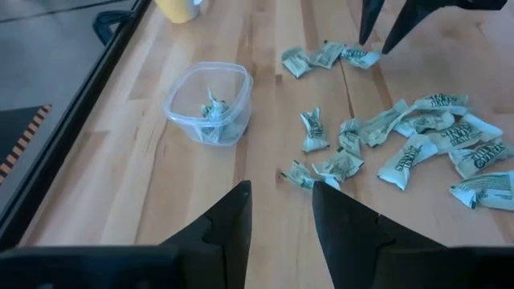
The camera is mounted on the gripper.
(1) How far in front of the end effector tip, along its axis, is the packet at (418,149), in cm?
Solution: 12.7 cm.
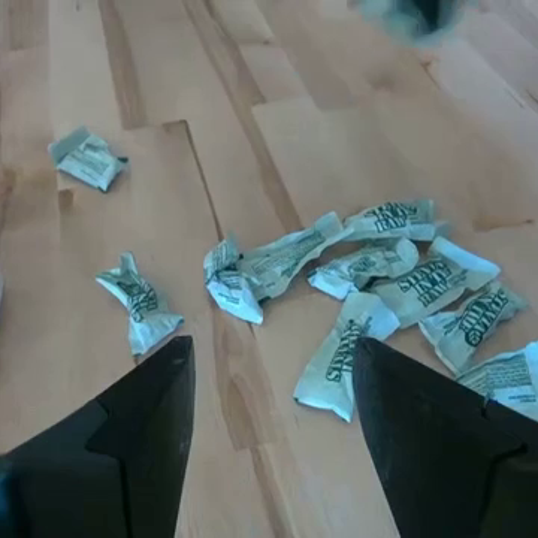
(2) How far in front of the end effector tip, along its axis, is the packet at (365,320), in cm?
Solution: 10.1 cm.
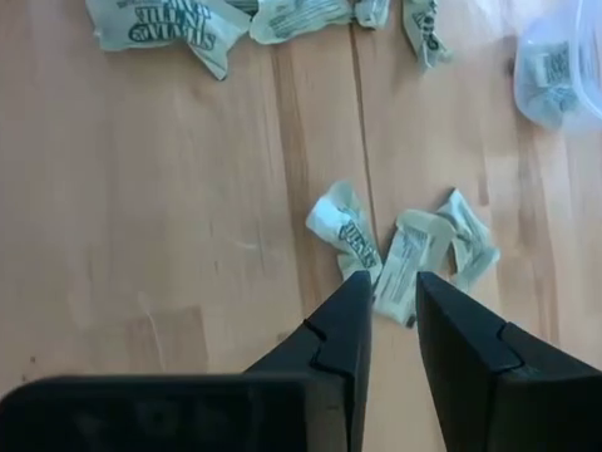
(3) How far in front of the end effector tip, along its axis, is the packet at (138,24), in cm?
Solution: 7.0 cm.
